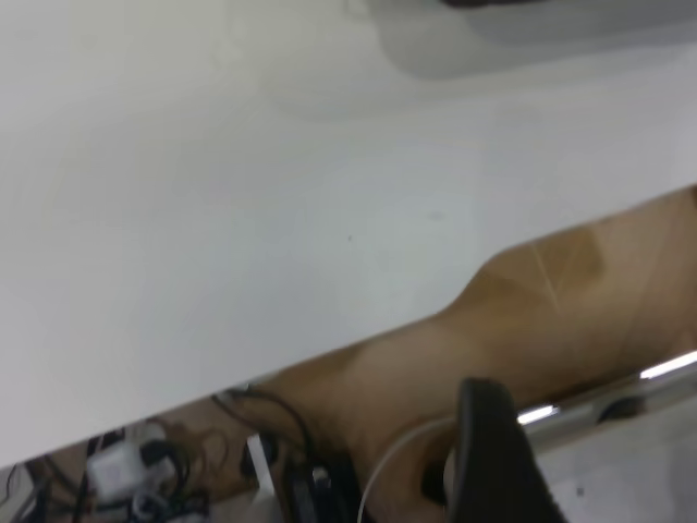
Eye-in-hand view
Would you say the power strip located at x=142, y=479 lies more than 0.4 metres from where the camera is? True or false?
true
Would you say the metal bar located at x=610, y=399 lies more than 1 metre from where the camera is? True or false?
false
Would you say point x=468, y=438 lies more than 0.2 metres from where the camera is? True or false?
false
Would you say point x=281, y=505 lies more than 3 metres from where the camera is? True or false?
false
